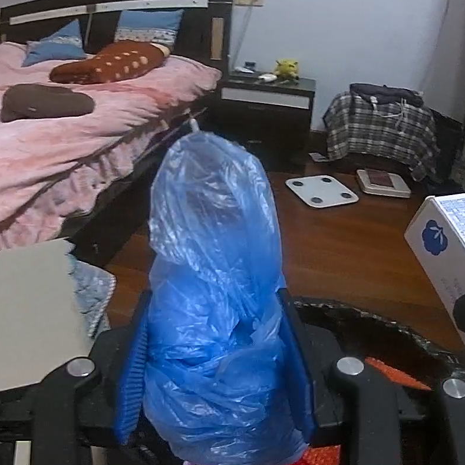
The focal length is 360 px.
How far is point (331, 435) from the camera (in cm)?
6.3
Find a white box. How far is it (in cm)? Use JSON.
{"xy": [464, 241], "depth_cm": 13.9}
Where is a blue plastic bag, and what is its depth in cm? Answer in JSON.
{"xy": [215, 392], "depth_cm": 9.2}
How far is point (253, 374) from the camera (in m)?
0.093
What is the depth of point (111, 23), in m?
2.054
